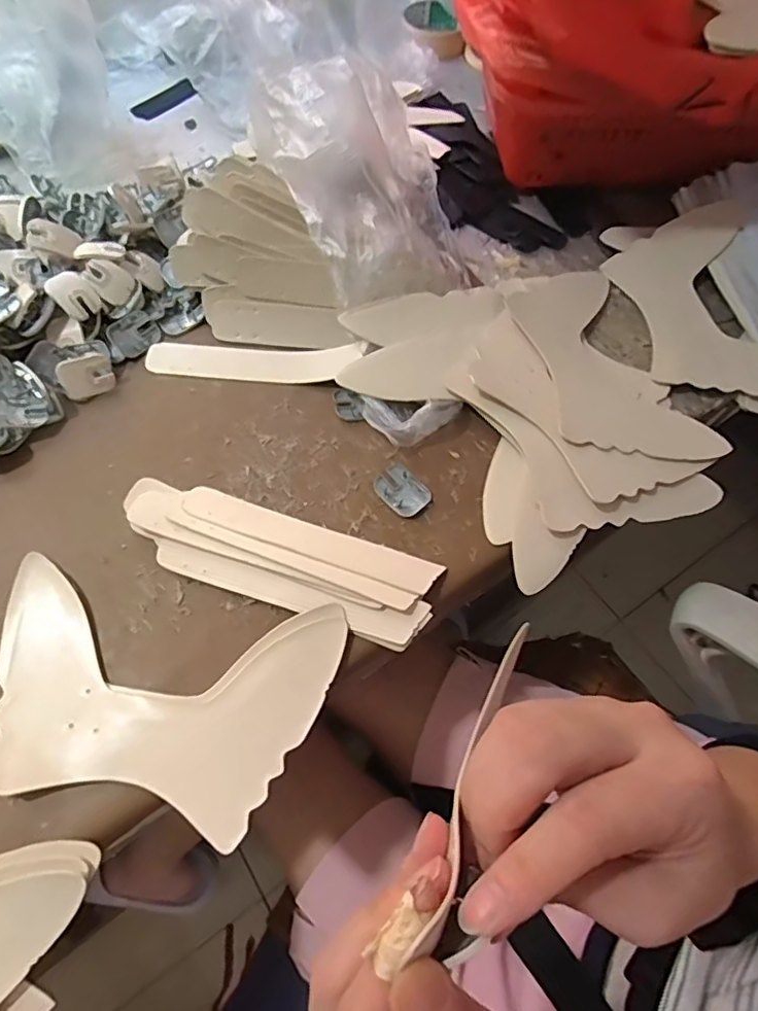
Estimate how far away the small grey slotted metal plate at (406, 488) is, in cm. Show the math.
Edges: (381, 471), (422, 512)
Actual size ≈ 4.2 cm
Size in the image = √((422 − 381)² + (512 − 471)²) = 58 px
Focal length ≈ 570 px
Distance from the camera = focal length × actual size ÷ size in the image = 570 × 4.2 ÷ 58 = 41.3 cm
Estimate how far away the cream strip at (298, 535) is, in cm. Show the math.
Edges: (181, 498), (434, 583)
Actual size ≈ 18.5 cm
Size in the image = √((434 − 181)² + (583 − 498)²) = 267 px
Distance from the camera = focal length × actual size ÷ size in the image = 570 × 18.5 ÷ 267 = 39.5 cm
